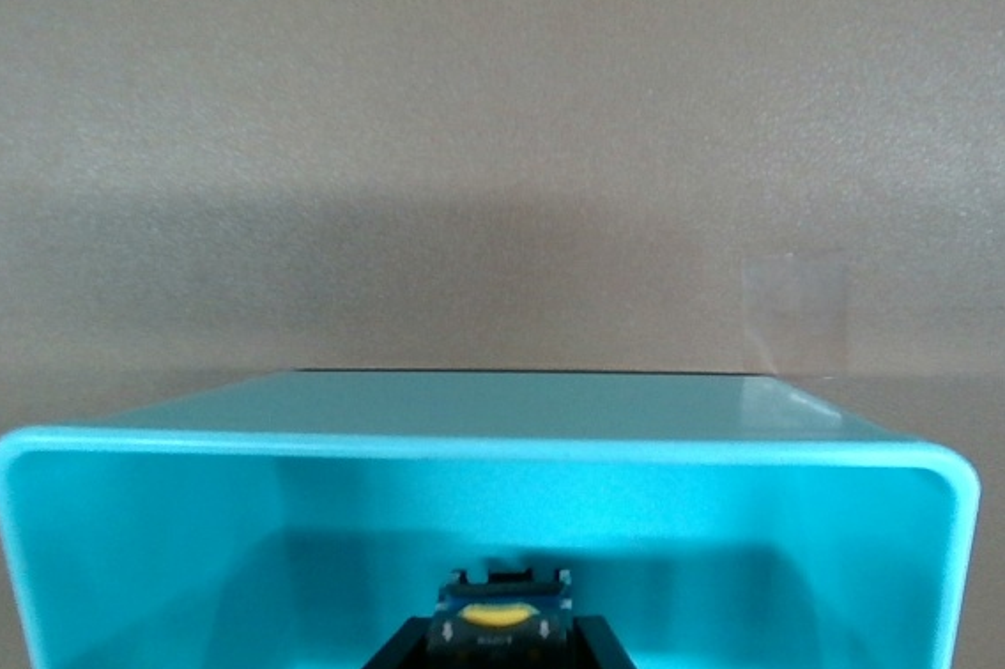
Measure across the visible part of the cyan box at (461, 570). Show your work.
Real span ≈ 14.4 cm
Edge pixels: (9, 561), (963, 581)
Span in pixels = √((963 - 9)² + (581 - 561)²) = 954 px
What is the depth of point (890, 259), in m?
0.157
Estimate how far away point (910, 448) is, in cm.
9.9
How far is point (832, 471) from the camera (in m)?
0.144
